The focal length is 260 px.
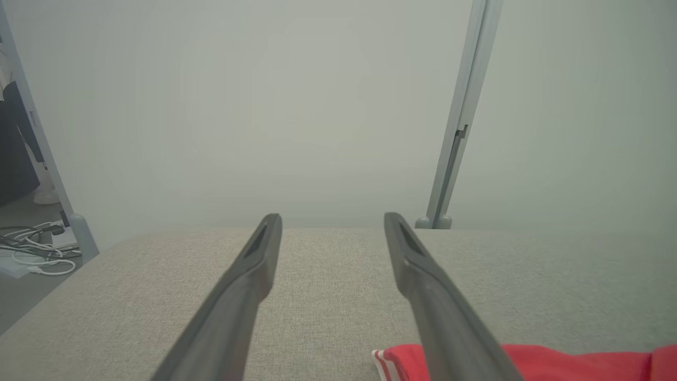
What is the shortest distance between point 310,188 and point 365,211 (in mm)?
172

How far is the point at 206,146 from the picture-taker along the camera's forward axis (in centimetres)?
62.8

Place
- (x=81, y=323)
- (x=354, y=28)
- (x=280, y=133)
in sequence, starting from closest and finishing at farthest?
(x=81, y=323)
(x=354, y=28)
(x=280, y=133)

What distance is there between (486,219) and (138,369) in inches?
33.70

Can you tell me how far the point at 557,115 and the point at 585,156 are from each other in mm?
169

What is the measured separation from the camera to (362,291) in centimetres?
29.3

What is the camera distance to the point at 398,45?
22.48 inches

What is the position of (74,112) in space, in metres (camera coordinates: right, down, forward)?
(-0.616, -0.206, 0.567)

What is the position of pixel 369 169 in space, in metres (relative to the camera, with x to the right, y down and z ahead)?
(0.080, -0.085, 0.688)

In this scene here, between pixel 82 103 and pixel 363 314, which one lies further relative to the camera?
pixel 82 103

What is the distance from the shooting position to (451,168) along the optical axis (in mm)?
712

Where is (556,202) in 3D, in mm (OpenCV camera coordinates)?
(663, 4, 772)

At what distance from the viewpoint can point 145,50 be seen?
0.531 metres

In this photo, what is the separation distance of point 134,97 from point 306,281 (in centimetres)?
60.0

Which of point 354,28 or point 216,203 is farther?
point 216,203

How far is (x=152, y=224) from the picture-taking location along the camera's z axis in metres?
0.703

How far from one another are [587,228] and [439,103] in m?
0.678

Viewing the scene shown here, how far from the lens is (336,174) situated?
26.98 inches

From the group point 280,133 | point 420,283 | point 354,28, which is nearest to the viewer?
point 420,283

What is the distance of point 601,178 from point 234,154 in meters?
1.053

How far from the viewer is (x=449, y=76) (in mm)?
607

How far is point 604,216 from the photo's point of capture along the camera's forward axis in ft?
2.628

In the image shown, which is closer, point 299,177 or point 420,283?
point 420,283
